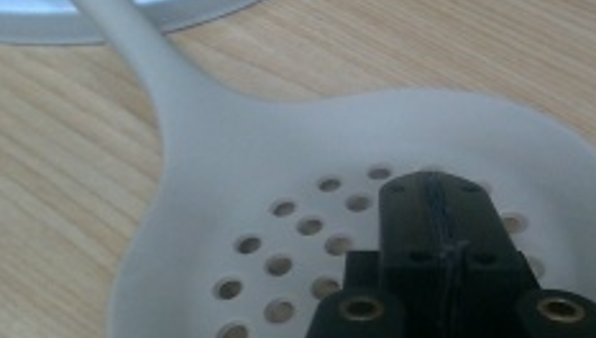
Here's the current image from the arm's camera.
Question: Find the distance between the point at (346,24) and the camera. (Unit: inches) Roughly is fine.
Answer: 7

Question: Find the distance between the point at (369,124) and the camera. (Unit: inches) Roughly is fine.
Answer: 6

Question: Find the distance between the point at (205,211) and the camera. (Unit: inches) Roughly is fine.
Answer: 5

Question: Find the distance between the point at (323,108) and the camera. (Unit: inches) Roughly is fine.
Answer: 6

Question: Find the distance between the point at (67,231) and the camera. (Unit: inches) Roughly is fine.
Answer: 6

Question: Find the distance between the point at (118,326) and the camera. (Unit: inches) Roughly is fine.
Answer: 4

